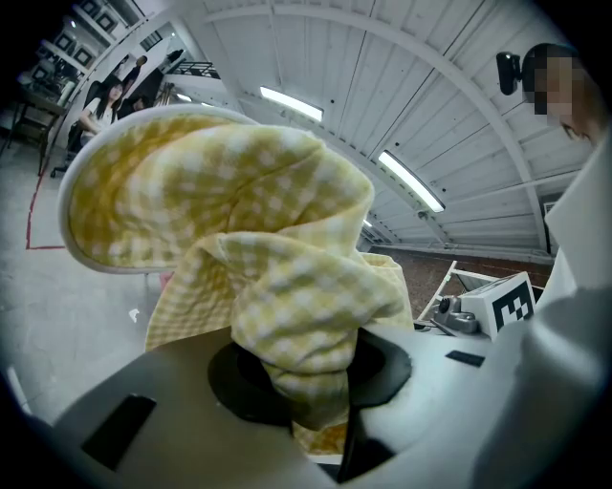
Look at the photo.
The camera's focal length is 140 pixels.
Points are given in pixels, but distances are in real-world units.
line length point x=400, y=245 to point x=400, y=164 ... 11.0 ft
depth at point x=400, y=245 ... 13.8 ft
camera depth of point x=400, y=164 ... 5.3 ft
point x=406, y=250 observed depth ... 12.5 ft
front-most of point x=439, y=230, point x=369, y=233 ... point x=439, y=230
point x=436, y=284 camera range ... 7.3 ft
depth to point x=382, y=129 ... 5.3 ft
